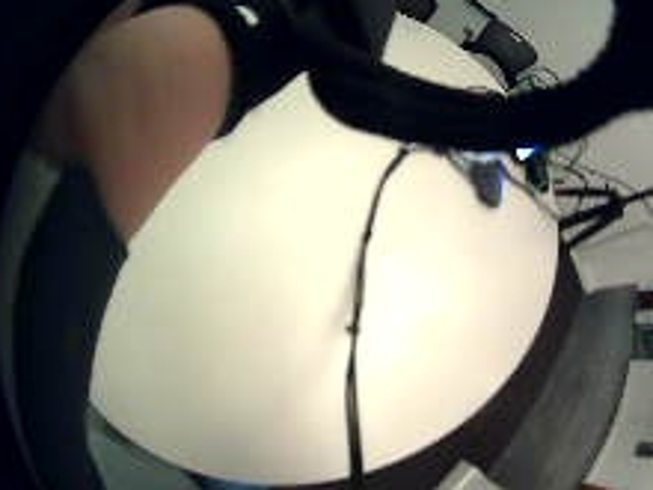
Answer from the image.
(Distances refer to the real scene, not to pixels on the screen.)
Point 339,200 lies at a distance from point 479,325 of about 10.0 inches.
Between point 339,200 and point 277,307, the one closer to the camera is point 277,307.
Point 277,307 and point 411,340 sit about 6.4 inches from each other.
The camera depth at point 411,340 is 10.5 inches.
